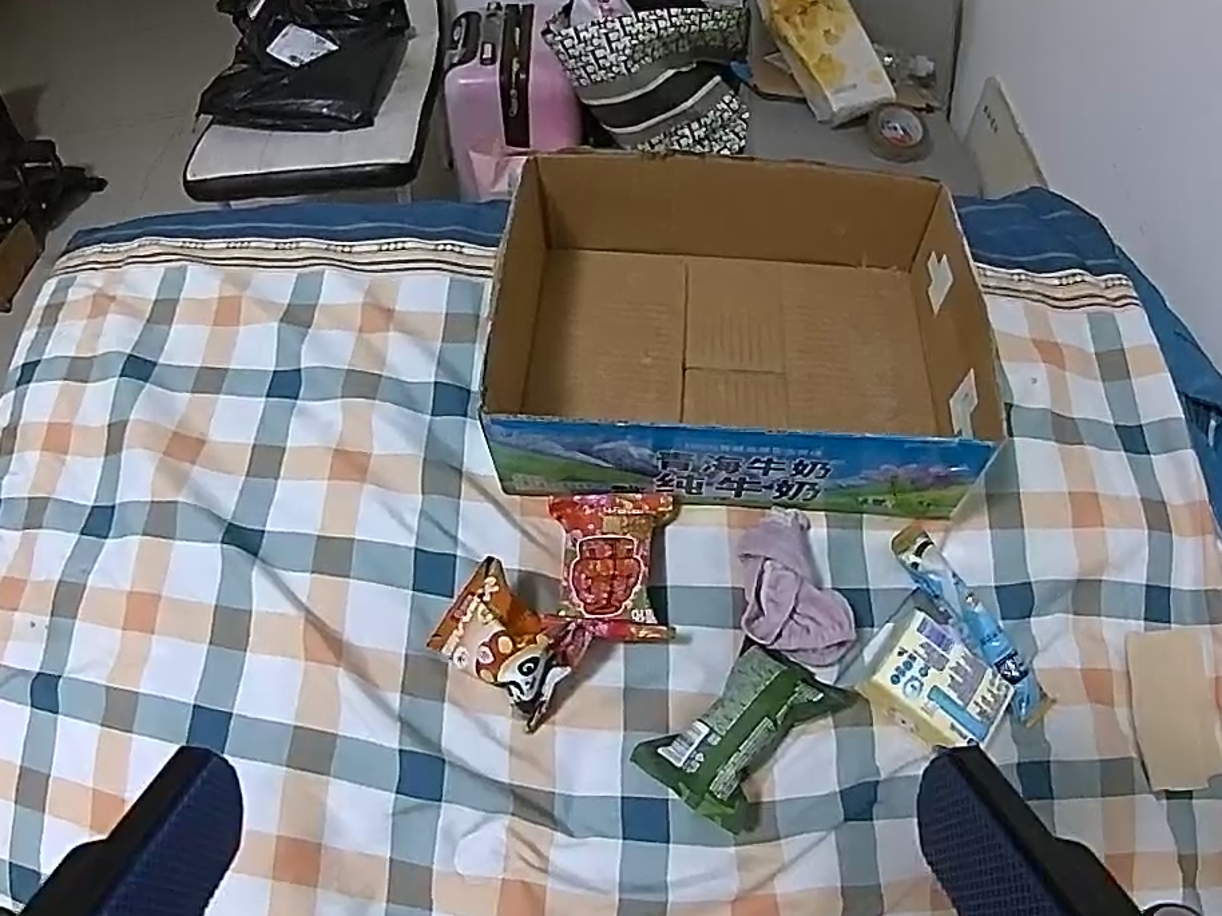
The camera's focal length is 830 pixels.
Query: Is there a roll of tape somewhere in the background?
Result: Yes, near the wall.
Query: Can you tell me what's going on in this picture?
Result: Two dark gripper fingers reach over a checkered bedspread where an open cardboard box sits behind several wrapped packets and a crumpled purple cloth, with a chair and luggage in the background.
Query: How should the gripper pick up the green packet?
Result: Grip it gently around the middle so the wrapper and its contents aren't crushed.
